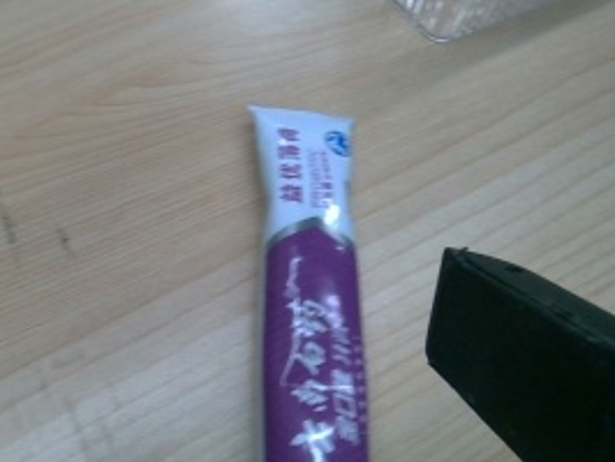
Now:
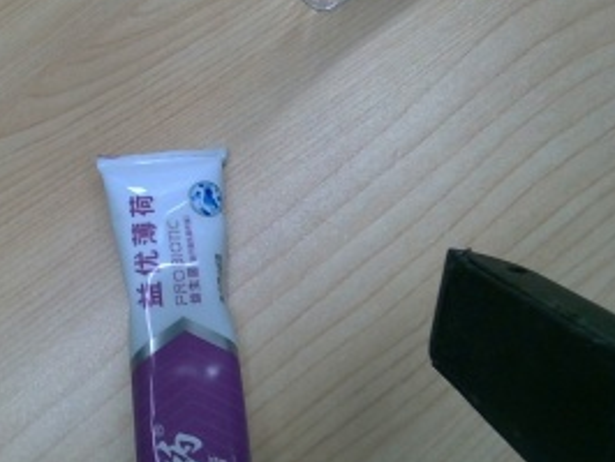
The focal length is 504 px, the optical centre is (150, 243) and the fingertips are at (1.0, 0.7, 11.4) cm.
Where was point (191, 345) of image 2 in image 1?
[320, 237]
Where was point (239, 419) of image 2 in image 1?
[357, 304]
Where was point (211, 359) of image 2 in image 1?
[337, 250]
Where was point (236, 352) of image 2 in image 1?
[355, 254]
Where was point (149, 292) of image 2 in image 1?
[291, 191]
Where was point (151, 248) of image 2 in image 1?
[295, 162]
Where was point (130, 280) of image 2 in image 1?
[274, 183]
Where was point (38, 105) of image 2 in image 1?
[196, 68]
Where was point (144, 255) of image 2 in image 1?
[289, 166]
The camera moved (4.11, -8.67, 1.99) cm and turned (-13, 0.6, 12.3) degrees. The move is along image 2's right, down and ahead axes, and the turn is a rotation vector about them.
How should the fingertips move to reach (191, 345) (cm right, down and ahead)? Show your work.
Same point in image 1: (320, 237)
Lens distortion: small
Without the rotation = (320, 237) rotated by (13, -0.6, -12.3) degrees = (302, 84)
Shift in y = 84 - 345 = -261 px
Pixels from centre = 84 - 243 = -159 px
Depth = (focal length * move down - pixels from centre * move ahead) / shift = (504 * (-8.67) - (-159) * 1.99) / (-261) = (-4369.68 - (-316.41)) / (-261) = -4053.27 / (-261) = 15.5 cm
Right of the camera = (x - centre x) * depth / focal length = (191 - 150) * 15.5 / 504 = 1.3 cm
Down from the camera = (y - centre y) * depth / focal length = (345 - 243) * 15.5 / 504 = 3.1 cm
Offset = (right, down, depth) - fingertips = (1.3, 3.1, 15.5) - (1.0, 0.7, 11.4) = (0.3, 2.4, 4.1) cm
Would closing now pinch that exact spot? no
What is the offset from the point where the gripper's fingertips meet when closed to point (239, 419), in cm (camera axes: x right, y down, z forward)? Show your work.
Same point in image 1: (357, 304)
Lens distortion: small
Without the rotation = (357, 304) rotated by (13, -0.6, -12.3) degrees = (349, 145)
Shift in y = 145 - 419 = -274 px
Pixels from centre = 145 - 243 = -98 px
Depth = (focal length * move down - pixels from centre * move ahead) / shift = (504 * (-8.67) - (-98) * 1.99) / (-274) = (-4369.68 - (-195.02)) / (-274) = -4174.66 / (-274) = 15.2 cm
Right of the camera = (x - centre x) * depth / focal length = (239 - 150) * 15.2 / 504 = 2.7 cm
Down from the camera = (y - centre y) * depth / focal length = (419 - 243) * 15.2 / 504 = 5.3 cm
Offset = (right, down, depth) - fingertips = (2.7, 5.3, 15.2) - (1.0, 0.7, 11.4) = (1.7, 4.6, 3.8) cm
Would closing now pinch that exact spot? no
